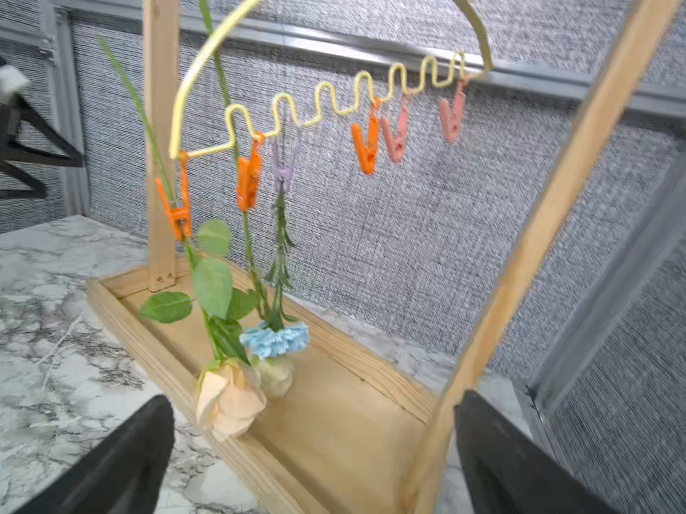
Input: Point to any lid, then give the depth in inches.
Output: I'd need a view that shows the lid, and this one doesn't.
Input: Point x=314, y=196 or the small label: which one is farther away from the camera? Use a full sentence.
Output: There isn't a small label in this view.
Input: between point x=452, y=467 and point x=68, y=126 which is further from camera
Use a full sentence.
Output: Of the two, point x=452, y=467 and point x=68, y=126, the farther is point x=68, y=126.
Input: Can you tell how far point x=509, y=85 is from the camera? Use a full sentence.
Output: As far as I can tell, point x=509, y=85 is 17 inches from the camera.
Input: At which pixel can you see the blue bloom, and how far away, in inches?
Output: x=273, y=339, 12 inches
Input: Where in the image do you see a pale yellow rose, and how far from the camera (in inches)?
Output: x=277, y=375, 14 inches
